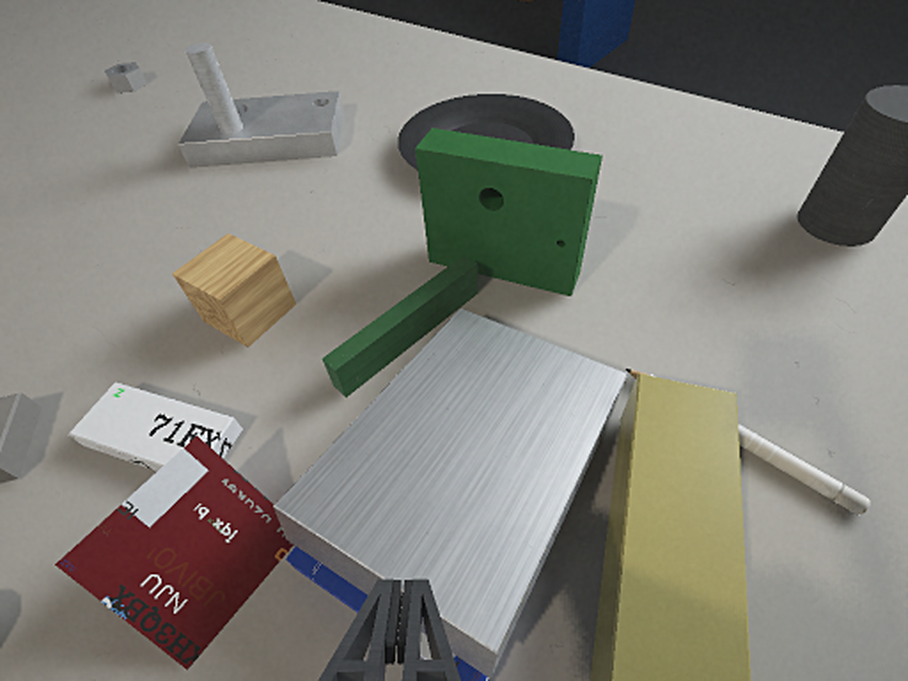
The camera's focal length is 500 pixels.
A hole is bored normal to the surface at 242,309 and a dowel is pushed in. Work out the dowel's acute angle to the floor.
0 degrees

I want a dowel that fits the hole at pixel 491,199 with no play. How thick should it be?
0.6 inches

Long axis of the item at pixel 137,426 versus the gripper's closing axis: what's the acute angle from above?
19 degrees

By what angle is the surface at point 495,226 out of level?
90 degrees

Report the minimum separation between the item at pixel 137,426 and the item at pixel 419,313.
2.0 inches

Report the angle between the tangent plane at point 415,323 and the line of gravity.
1 degree

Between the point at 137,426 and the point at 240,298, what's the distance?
3.2 inches

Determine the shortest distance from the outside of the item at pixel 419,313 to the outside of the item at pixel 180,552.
2.5 inches

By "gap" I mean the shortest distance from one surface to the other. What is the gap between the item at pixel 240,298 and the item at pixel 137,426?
1.9 inches

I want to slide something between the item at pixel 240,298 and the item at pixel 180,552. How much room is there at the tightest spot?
3.2 inches

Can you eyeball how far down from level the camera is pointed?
51 degrees

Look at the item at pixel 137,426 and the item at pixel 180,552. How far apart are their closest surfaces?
0.2 inches

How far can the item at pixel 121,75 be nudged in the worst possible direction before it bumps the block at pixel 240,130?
5.4 inches

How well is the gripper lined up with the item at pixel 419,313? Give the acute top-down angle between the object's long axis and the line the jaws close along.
45 degrees

